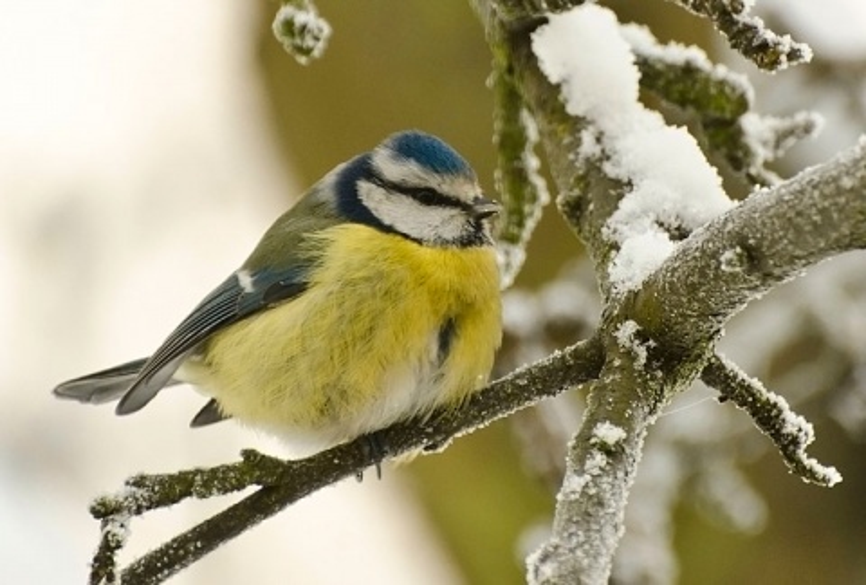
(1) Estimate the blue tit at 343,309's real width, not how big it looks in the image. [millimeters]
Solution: Best guess: 52 millimeters.
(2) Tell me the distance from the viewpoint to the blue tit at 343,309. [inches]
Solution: Close to 15.5 inches.
